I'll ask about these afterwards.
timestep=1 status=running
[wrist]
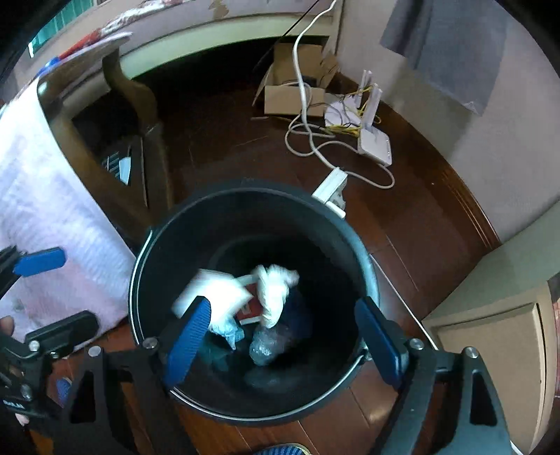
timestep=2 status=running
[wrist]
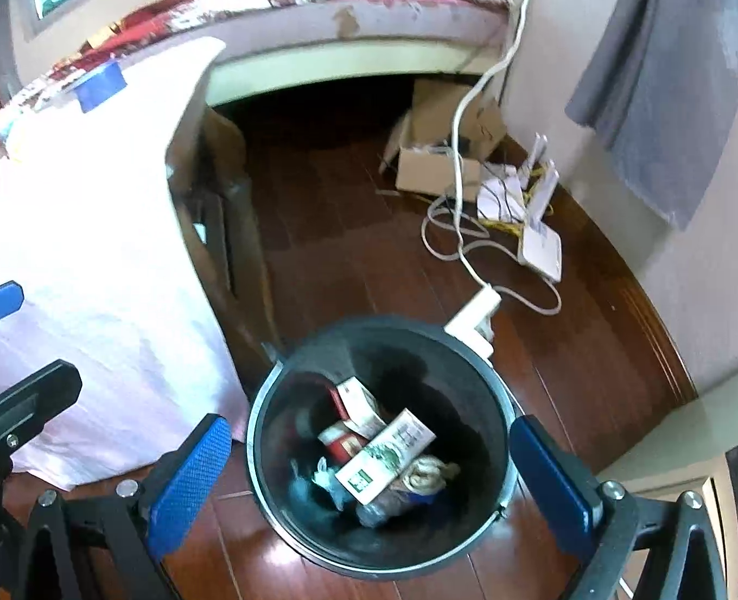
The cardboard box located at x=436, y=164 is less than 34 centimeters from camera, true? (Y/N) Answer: N
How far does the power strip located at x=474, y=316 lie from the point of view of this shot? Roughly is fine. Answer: 52 centimeters
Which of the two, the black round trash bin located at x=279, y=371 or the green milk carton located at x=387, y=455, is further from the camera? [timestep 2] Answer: the green milk carton
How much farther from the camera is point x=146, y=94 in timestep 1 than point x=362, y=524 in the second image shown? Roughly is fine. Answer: 7 centimeters
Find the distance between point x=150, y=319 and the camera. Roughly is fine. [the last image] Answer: 22 centimeters
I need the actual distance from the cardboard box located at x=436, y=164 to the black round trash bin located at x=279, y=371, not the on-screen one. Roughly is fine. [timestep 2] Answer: 63 centimeters
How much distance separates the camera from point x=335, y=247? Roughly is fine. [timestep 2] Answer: 70 centimeters
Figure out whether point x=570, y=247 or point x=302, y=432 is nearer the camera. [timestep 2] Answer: point x=302, y=432
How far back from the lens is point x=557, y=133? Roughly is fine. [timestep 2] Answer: 68 centimeters
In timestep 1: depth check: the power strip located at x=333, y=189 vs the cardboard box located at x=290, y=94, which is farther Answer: the cardboard box
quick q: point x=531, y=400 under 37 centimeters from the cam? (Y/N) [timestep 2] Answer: N
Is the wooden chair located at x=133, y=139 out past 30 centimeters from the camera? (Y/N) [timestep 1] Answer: Y
